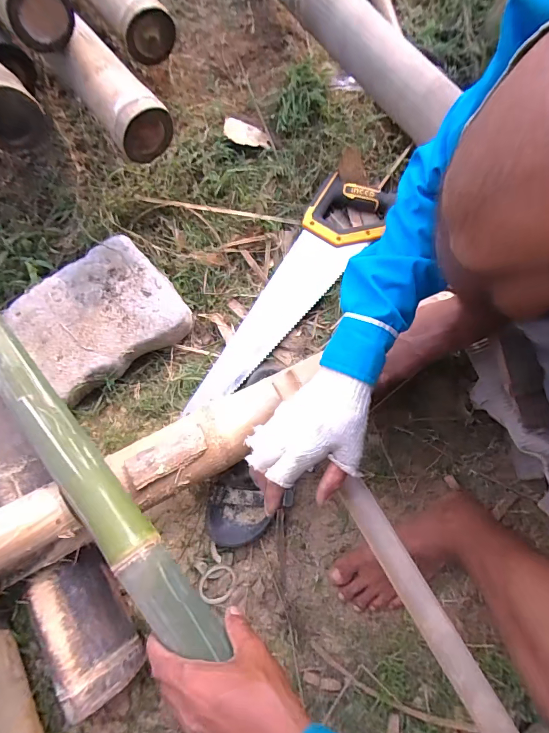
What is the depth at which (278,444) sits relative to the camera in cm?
41.8

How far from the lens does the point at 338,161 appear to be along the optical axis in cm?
69.7

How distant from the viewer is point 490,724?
0.42 m

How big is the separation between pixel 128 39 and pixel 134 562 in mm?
733

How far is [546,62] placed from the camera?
0.482 ft

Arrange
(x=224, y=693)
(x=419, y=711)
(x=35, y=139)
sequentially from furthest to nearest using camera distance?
(x=419, y=711) → (x=35, y=139) → (x=224, y=693)

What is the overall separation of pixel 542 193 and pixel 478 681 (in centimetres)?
52.2

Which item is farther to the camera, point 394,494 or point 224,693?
point 394,494

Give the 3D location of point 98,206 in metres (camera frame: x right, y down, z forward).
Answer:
(-0.305, -0.276, 0.664)

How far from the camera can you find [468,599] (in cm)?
58.3

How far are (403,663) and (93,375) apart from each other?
25.17 inches

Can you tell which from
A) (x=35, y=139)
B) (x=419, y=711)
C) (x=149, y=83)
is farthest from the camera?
(x=149, y=83)

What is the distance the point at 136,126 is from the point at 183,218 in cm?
21.5

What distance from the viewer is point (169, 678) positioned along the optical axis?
351 mm

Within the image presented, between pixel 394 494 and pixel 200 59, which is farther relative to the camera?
pixel 200 59

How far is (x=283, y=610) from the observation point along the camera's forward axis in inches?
23.43

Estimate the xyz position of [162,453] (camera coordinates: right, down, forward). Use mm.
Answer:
(-140, 109, 480)

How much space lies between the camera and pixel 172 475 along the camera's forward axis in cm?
48.6

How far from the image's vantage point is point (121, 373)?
24.98 inches

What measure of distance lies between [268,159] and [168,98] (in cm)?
20.7

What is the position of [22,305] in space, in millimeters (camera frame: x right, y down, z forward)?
(-398, -95, 604)

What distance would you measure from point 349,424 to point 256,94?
25.73 inches
